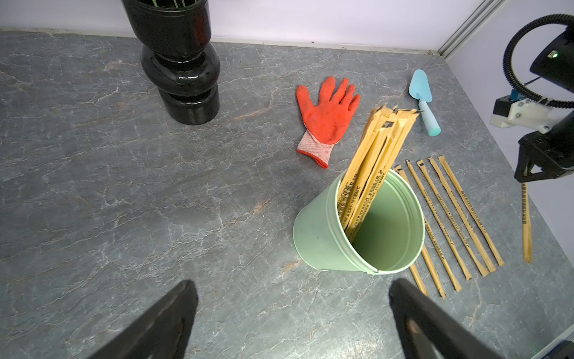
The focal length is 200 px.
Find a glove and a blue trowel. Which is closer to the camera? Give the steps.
Glove: pixel (327, 117), depth ≈ 42.6 cm
Blue trowel: pixel (419, 89), depth ≈ 54.0 cm
Compare the depths: 42.6 < 54.0
Closer: glove
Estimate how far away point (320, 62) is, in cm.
50.4
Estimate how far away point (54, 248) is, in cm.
25.3
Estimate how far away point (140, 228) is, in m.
0.283
